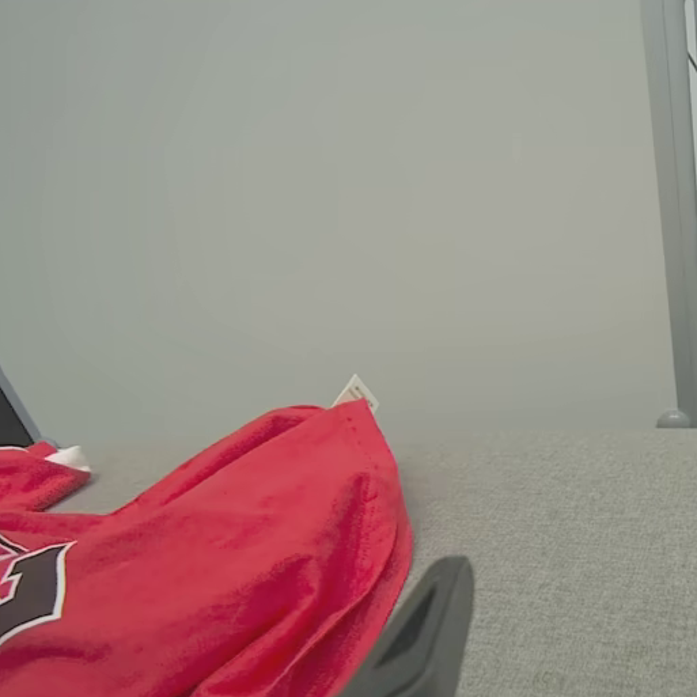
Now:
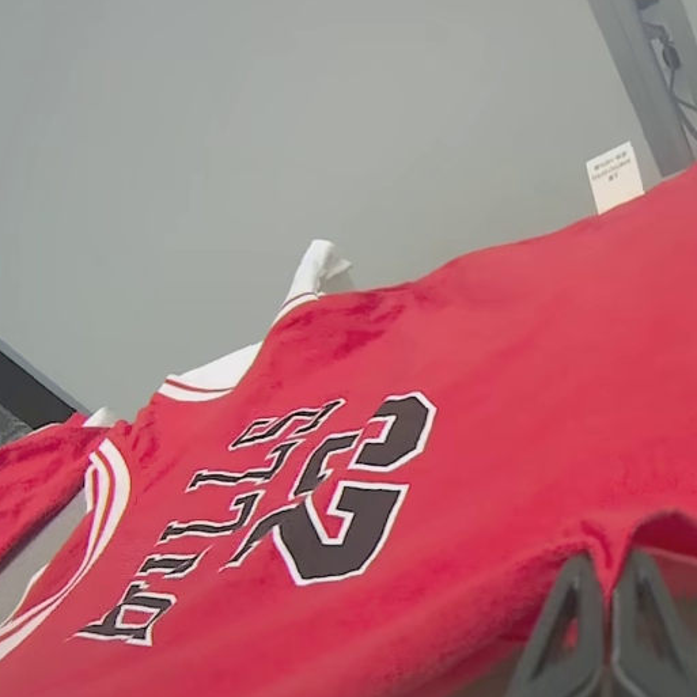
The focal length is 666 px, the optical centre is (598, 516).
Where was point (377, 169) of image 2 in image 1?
[425, 308]
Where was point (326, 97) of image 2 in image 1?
[404, 236]
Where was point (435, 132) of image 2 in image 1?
[491, 299]
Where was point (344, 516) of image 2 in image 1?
out of view
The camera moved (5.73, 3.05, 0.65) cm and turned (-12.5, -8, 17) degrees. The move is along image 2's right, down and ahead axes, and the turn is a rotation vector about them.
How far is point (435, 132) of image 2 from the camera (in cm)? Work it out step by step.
In image 1: (491, 299)
Lens distortion: small
Without the rotation = (491, 299) rotated by (12.5, 8, -17) degrees = (493, 163)
Parallax in x = 493 - 435 = 58 px
Pixels from centre = 493 - 598 = -105 px
Depth = (focal length * move right - pixels from centre * move ahead) / parallax = (666 * 5.73 - (-105) * 0.65) / 58 = (3816.18 - (-68.25)) / 58 = 3884.43 / 58 = 67.0 cm
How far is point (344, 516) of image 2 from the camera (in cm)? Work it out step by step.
In image 1: out of view, so can't triangulate
Estimated depth ≈ 24.5 cm
